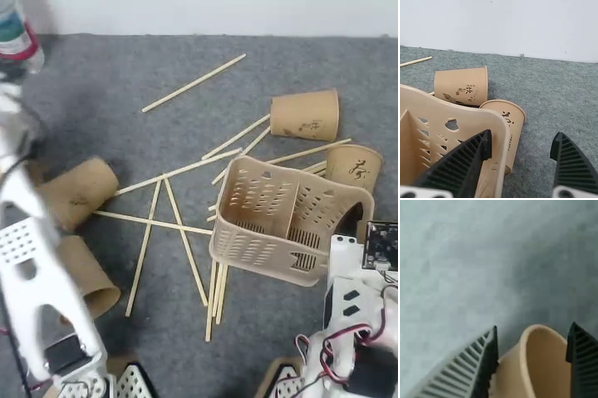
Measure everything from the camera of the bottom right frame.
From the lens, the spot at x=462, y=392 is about 8.8 cm away.
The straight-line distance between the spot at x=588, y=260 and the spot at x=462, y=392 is 9.7 cm.
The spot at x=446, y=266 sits 16.8 cm from the camera.
